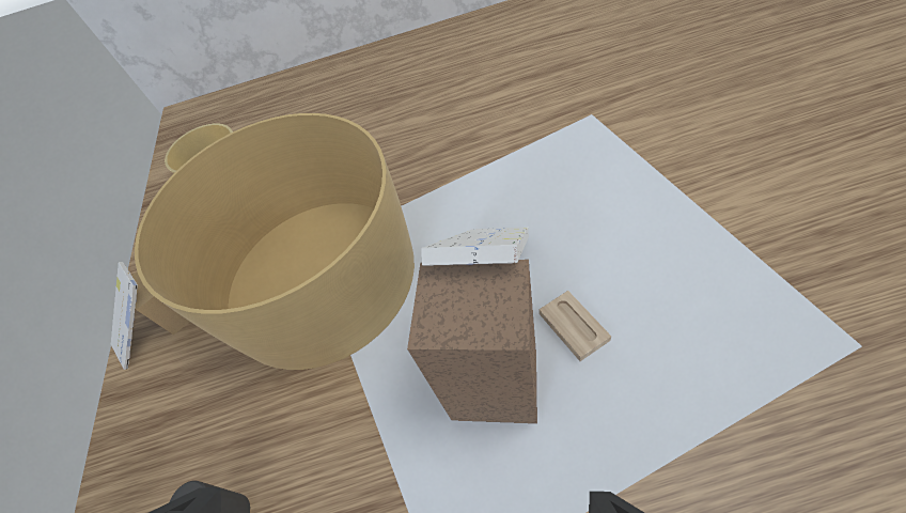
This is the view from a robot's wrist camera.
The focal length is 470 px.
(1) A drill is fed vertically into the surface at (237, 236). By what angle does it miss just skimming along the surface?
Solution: approx. 5°
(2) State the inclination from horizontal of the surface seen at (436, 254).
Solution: approx. 41°
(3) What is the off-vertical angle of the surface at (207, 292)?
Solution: approx. 5°
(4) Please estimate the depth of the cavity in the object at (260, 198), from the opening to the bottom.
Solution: approx. 135 mm
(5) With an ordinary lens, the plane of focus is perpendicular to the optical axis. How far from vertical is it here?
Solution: approx. 53°
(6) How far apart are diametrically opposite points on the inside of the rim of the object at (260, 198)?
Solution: approx. 238 mm
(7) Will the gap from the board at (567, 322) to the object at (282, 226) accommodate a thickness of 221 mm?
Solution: no
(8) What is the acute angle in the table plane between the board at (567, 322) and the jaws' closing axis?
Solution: approx. 58°
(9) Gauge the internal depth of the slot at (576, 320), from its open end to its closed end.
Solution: approx. 5 mm
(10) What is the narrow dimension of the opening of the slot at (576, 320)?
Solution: approx. 12 mm
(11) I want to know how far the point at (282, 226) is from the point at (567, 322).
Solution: approx. 380 mm
